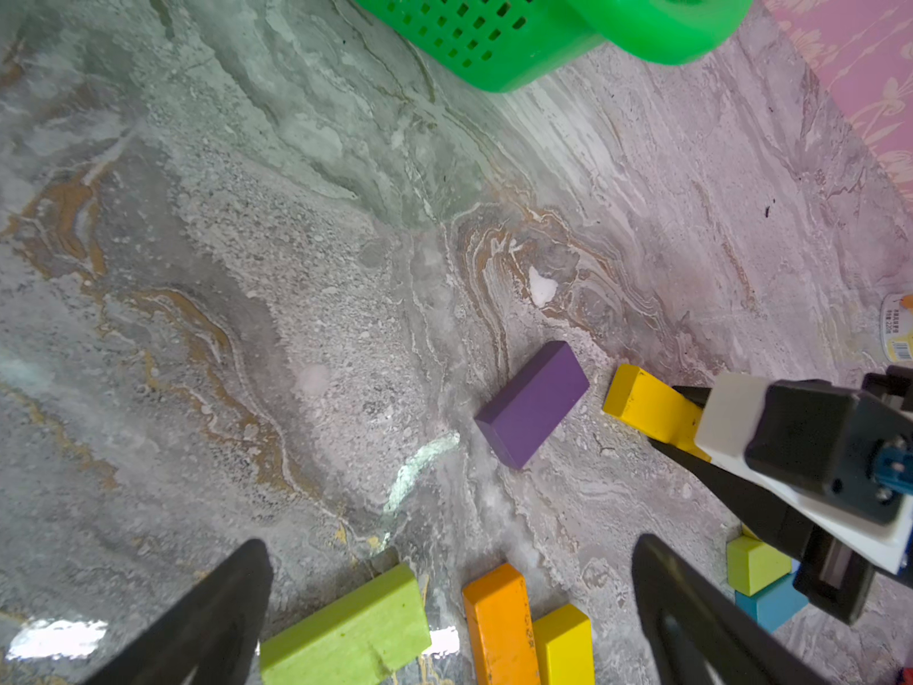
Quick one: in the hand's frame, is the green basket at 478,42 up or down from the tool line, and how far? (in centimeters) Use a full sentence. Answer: The gripper's vertical error to the green basket at 478,42, expressed in its own frame, is 11.7 cm up.
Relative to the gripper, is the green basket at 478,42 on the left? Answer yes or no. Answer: No.
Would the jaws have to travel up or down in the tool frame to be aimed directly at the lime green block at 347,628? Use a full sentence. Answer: For pointing at the lime green block at 347,628, the required vertical shift in the gripper's own frame is down.
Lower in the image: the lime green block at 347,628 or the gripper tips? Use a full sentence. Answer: In the image, the lime green block at 347,628 appears lower than the gripper tips.
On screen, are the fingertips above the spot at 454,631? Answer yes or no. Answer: Yes.
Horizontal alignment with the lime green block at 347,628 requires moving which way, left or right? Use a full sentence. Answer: To center on the lime green block at 347,628, the arm must translate left.
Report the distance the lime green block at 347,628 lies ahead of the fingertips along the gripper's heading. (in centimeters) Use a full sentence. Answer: The remaining forward travel before the fingers are even with the lime green block at 347,628 is 2.0 cm.
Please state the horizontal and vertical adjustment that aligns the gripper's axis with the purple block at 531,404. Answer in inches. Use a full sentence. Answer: To line the gripper up with the purple block at 531,404 in its own frame, it should move 1.5 in to the right and 0.9 in down.
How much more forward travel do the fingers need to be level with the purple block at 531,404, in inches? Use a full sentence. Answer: Ignoring sideways offset, the purple block at 531,404 is ahead of the fingertips along the approach axis by 3.6 in.
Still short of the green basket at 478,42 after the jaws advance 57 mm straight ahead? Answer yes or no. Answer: Yes.
